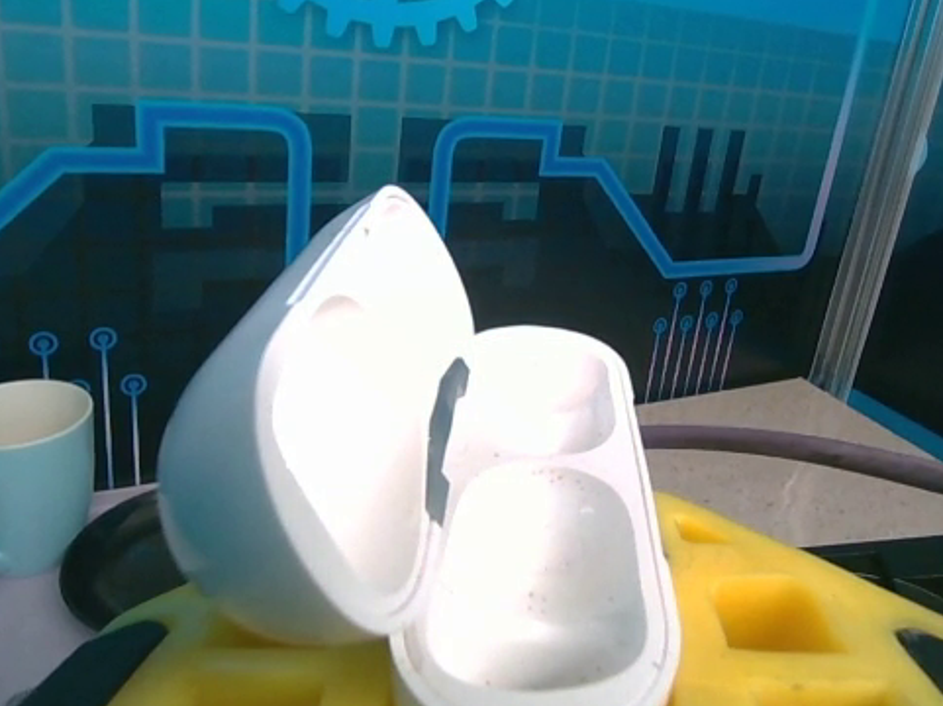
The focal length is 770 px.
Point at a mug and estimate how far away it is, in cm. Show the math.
Position in the image: (8, 508)
Edge pixels: (3, 572), (21, 381)
Size in pixels = √((21 − 3)² + (572 − 381)²) = 192 px
Real size ≈ 11.9 cm
Depth = focal length × real size / size in pixels = 770 × 11.9 / 192 = 47.7 cm
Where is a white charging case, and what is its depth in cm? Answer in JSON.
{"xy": [400, 475], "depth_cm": 6.7}
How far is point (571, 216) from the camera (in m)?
0.707
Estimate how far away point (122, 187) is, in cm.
52.0
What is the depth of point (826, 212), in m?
0.875
